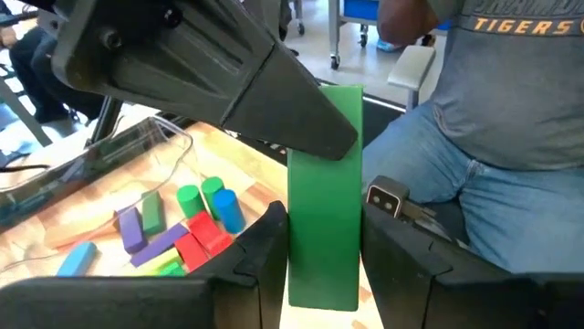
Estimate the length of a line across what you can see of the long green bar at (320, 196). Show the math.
True size ≈ 2.4 cm
Edges: (288, 196), (361, 198)
Size in pixels = √((361 - 288)² + (198 - 196)²) = 73 px
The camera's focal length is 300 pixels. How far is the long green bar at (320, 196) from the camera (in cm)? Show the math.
Depth = focal length · true size / size in pixels = 300 · 2.4 / 73 = 9.9 cm
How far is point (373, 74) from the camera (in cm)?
233.3
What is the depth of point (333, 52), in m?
2.37
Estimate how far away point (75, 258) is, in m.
0.37
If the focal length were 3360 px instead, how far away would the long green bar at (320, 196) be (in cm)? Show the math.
Depth = focal length · true size / size in pixels = 3360 · 2.4 / 73 = 110.5 cm
